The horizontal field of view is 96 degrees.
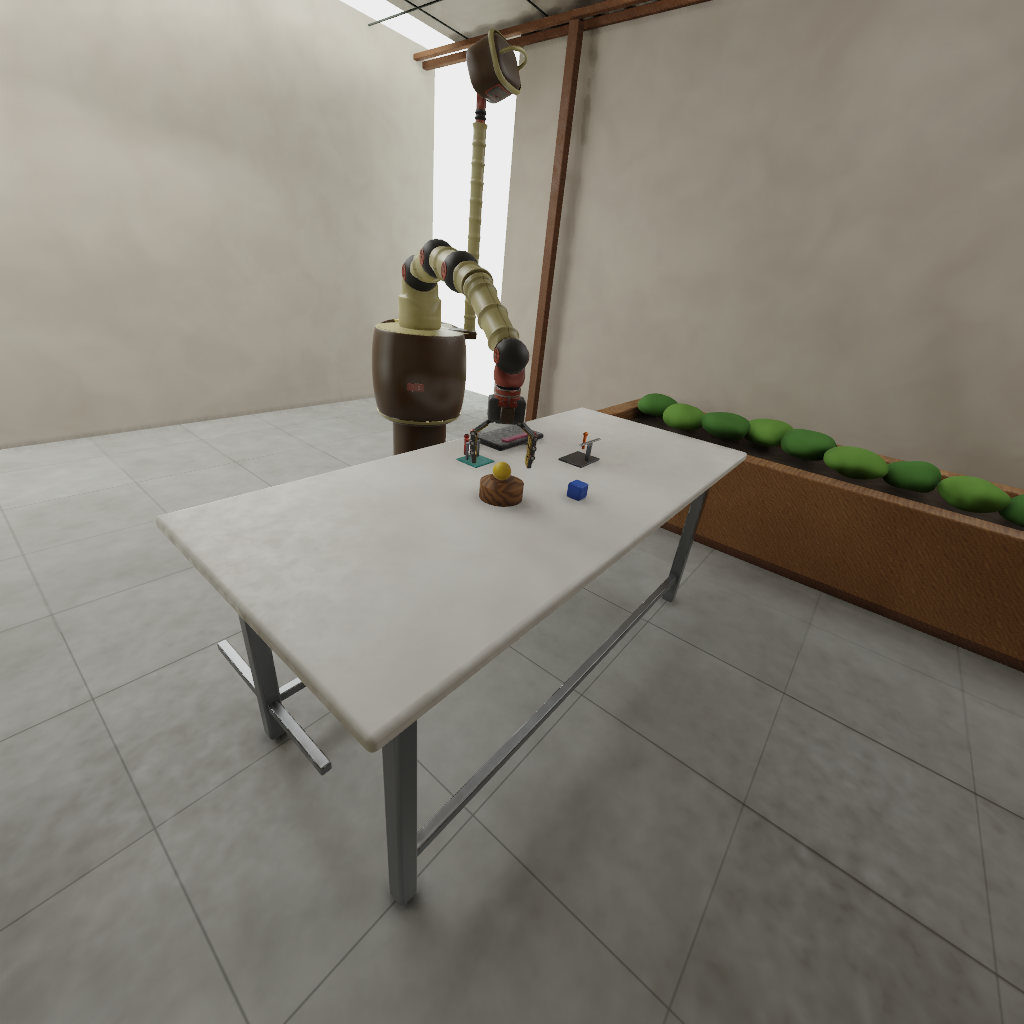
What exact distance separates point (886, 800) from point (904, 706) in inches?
19.80

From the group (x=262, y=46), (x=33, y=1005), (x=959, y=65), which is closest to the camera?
(x=33, y=1005)

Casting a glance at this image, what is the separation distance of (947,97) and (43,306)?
515.2 cm

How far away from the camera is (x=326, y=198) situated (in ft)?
12.61

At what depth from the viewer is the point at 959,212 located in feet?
7.70

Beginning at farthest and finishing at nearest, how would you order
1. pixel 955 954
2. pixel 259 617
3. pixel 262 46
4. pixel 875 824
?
pixel 262 46 → pixel 875 824 → pixel 955 954 → pixel 259 617

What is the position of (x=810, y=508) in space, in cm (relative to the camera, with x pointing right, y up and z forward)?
(148.1, 1.7, 226.6)

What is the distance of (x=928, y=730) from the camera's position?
1.62 meters

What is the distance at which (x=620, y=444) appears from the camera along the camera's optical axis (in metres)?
1.79

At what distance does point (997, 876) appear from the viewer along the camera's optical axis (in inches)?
47.52

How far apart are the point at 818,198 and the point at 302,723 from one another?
370.8 cm

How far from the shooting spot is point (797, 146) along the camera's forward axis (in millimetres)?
2664

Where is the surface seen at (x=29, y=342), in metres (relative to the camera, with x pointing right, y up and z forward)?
(-3.001, 1.054, 2.840)

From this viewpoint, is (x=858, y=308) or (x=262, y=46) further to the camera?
(x=262, y=46)

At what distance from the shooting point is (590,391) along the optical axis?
3989mm

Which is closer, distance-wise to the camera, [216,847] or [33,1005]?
[33,1005]

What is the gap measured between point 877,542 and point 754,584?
0.56m

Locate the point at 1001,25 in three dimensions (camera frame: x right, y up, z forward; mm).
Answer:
(2250, 2236, 2099)

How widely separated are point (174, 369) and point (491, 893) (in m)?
3.99

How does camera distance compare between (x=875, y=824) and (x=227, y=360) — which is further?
(x=227, y=360)

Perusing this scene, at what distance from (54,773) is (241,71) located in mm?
4251

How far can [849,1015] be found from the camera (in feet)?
3.09

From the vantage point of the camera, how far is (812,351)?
2.91m
